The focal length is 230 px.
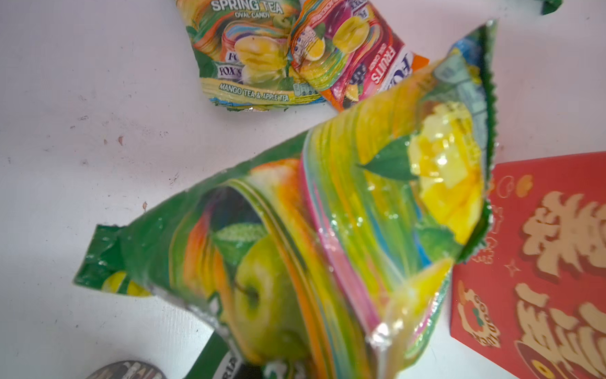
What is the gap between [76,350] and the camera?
0.702 ft

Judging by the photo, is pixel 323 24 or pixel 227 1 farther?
pixel 323 24

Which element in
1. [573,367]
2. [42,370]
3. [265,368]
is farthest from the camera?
[42,370]

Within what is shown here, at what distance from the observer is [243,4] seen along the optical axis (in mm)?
218

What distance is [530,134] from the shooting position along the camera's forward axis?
0.352m

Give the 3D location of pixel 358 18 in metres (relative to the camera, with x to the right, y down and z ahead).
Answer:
(0.061, -0.174, 0.244)

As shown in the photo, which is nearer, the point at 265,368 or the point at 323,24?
the point at 265,368

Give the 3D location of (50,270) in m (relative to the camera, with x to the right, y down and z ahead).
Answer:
(-0.222, 0.067, 0.209)

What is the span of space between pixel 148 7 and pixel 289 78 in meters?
0.155

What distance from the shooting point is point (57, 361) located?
0.692 feet

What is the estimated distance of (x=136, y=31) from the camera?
0.225 metres

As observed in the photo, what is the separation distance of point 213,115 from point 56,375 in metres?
0.258

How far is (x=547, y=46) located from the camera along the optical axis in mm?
364

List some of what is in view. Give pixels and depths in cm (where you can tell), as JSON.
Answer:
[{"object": "green apple-print snack pouch", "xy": [331, 230]}, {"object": "Spring Tea pouch", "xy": [246, 51], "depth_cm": 21.4}]

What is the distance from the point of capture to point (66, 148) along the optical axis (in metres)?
0.211

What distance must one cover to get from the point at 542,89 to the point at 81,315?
2.152 feet

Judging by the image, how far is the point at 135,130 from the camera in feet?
0.735

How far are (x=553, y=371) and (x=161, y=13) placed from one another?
0.463 meters
